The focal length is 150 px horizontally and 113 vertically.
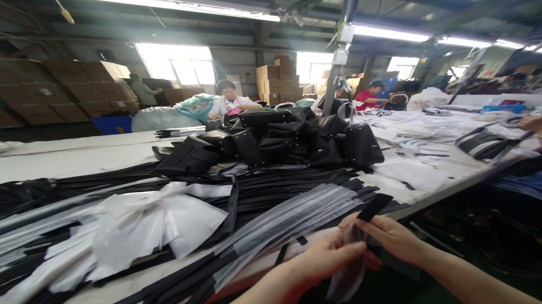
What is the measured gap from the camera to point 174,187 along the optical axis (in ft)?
1.740

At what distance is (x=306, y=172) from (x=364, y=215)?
470 mm

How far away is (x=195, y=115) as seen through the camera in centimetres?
261.8

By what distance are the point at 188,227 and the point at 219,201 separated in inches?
4.74

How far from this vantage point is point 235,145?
31.10 inches

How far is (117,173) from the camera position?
851 mm

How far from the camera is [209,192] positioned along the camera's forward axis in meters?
0.548

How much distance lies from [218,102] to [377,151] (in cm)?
171.1

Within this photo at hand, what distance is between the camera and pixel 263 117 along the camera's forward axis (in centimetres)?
79.0

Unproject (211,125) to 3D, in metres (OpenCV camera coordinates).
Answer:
(-0.406, -0.239, 1.031)

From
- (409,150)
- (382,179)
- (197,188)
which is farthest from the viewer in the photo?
(409,150)

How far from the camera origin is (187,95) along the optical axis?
4.138 meters

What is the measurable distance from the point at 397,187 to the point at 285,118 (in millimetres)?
670

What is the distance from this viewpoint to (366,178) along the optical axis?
2.209 ft

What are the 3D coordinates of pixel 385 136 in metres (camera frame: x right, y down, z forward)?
(0.857, -0.158, 1.045)

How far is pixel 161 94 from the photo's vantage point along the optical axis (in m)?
3.563

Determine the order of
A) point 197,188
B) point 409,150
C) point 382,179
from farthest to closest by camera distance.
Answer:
point 409,150, point 382,179, point 197,188

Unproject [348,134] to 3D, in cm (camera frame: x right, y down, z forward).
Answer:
(42.6, -12.7, 78.4)

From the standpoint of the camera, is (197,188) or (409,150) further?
(409,150)

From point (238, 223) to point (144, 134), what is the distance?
157.6 cm

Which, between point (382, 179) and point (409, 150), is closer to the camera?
point (382, 179)

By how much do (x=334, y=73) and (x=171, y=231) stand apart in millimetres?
1308
